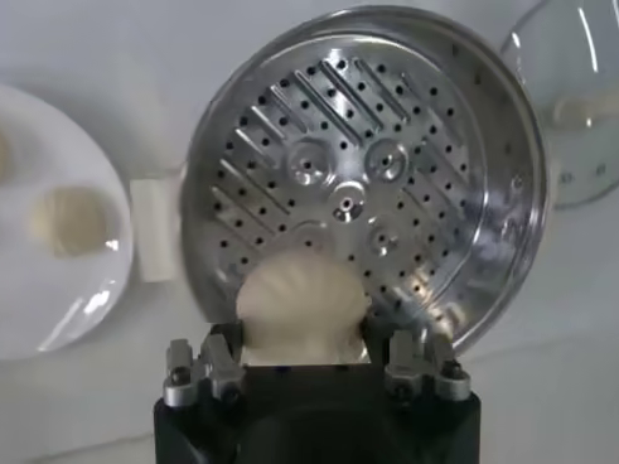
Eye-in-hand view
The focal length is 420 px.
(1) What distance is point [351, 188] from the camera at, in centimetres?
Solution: 38.1 centimetres
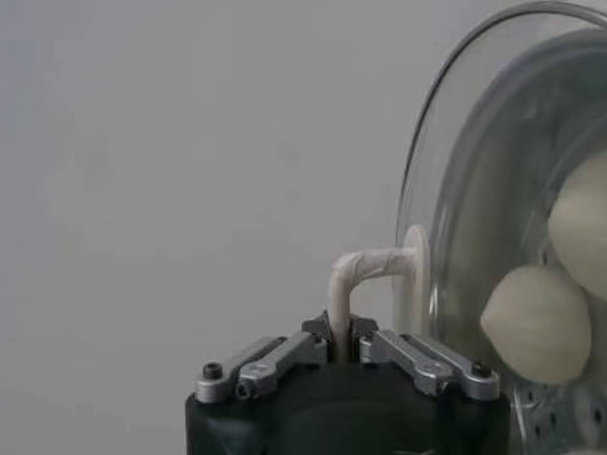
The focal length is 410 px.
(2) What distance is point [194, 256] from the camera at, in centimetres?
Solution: 49.4 centimetres
